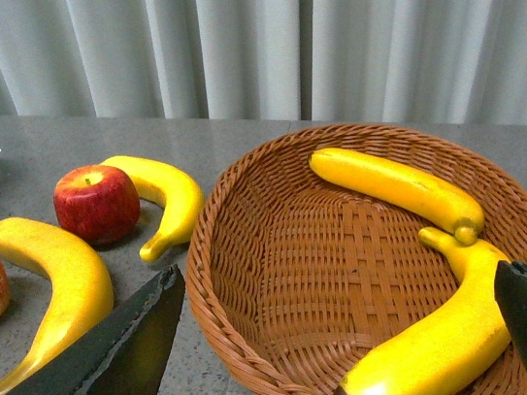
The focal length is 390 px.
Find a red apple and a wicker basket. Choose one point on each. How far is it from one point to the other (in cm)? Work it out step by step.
Red apple: pixel (96, 196), depth ≈ 33.5 cm
Wicker basket: pixel (310, 271), depth ≈ 31.7 cm
Gap across the image ≈ 19.5 cm
Depth gap = 33.5 − 31.7 = 1.8 cm
Total distance = √(gap across the image² + depth gap²) = √(19.5² + 1.8²) = 19.6 cm
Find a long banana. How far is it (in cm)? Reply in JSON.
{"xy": [161, 183], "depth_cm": 39.2}
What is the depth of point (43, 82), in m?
0.666
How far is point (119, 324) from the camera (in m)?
0.075
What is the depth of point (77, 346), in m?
0.069
